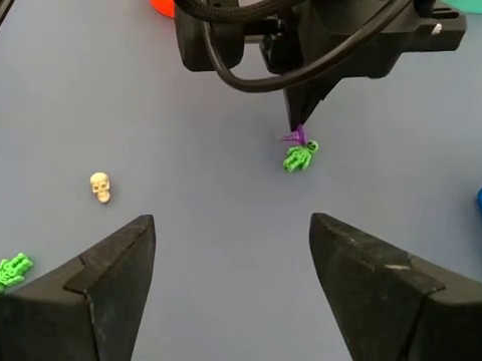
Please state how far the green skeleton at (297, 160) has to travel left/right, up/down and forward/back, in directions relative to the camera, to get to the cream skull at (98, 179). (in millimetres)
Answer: left 162 mm, down 16 mm, back 13 mm
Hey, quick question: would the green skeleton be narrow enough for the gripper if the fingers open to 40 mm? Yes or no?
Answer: yes
